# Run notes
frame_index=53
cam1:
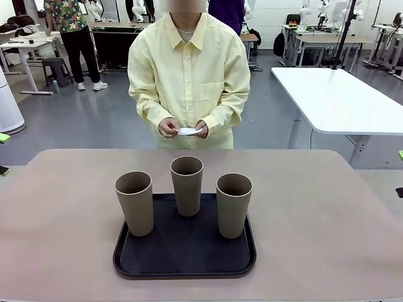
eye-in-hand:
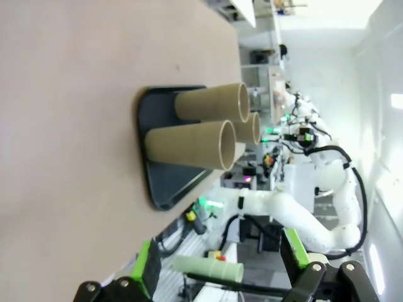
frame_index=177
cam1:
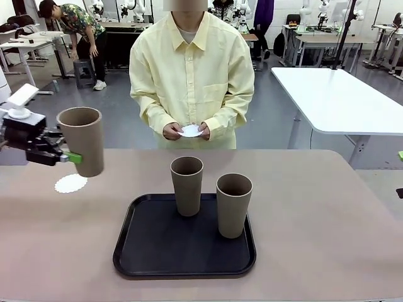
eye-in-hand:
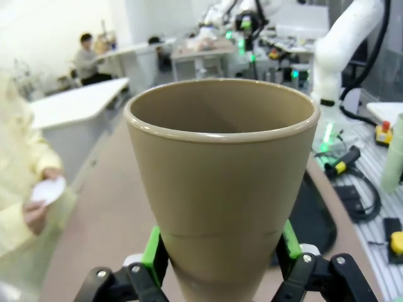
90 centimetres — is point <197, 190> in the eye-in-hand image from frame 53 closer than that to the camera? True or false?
True
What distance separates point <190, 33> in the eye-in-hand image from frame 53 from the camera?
58.1 centimetres
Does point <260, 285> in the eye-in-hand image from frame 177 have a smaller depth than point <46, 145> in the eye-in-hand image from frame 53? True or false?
False
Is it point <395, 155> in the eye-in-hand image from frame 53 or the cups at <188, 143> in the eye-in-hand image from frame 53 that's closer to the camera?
The cups at <188, 143> in the eye-in-hand image from frame 53
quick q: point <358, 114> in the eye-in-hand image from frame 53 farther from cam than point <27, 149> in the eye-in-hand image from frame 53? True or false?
True
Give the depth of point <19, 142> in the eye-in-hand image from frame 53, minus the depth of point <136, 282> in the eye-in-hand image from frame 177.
13.2 centimetres
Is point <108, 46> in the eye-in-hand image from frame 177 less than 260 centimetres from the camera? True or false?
False
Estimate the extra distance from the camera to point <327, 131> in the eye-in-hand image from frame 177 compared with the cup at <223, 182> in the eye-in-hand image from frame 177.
69.7 centimetres
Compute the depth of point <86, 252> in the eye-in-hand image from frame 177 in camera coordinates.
38.1 centimetres
